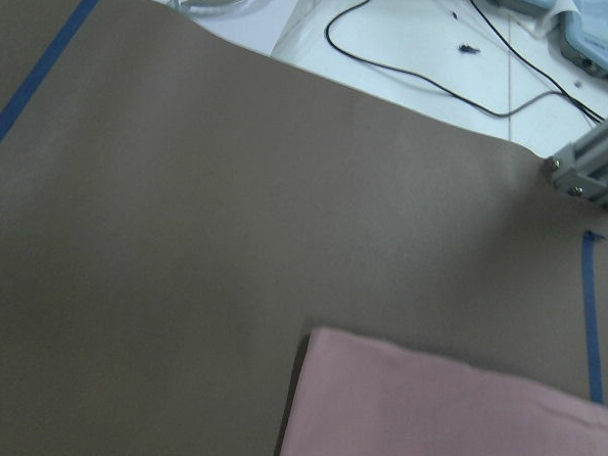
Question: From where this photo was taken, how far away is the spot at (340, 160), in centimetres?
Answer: about 33.1 centimetres

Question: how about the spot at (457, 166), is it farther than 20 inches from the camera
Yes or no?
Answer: no

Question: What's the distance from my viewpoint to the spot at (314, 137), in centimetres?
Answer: about 33.4 centimetres

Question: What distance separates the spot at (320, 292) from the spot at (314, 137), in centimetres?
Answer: about 11.4 centimetres

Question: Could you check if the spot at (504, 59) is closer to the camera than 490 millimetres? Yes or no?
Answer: no

